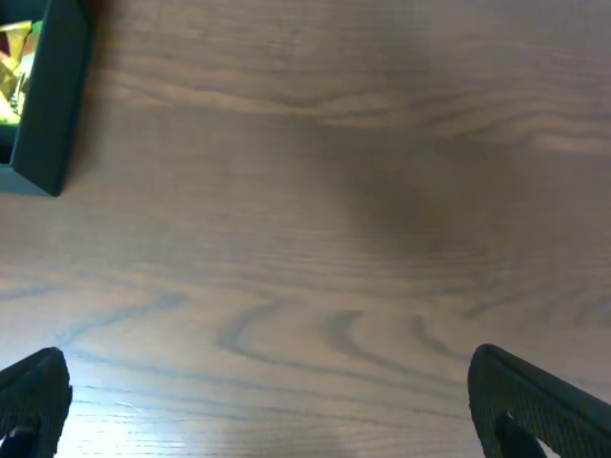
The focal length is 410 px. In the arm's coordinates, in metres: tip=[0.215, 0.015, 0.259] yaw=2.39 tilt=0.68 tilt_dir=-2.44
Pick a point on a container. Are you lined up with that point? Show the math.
Container: at (51, 102)
Where the gripper would land if lowered straight down: (233, 344)
Gap right in the image ≈ -0.154 m
Gap up in the image ≈ 0.191 m
Image right, in the arm's axes = (cos(yaw), sin(yaw)) = (cos(2.39), sin(2.39)) = (-0.731, 0.683)
Image up, in the arm's axes = (-sin(yaw), cos(yaw)) = (-0.683, -0.731)
Move = gap right × image right + gap up × image up = -0.154 × (-0.731, 0.683) + 0.191 × (-0.683, -0.731) = (-0.018, -0.245) m
Goal = tip + move = (0.215, 0.015) + (-0.018, -0.245) = (0.197, -0.230) m
Distance to move = √((-0.018)² + (-0.245)²) = 0.246 m
Lined up (within 0.02 m)? 0.246 ≥ 0.02, so no
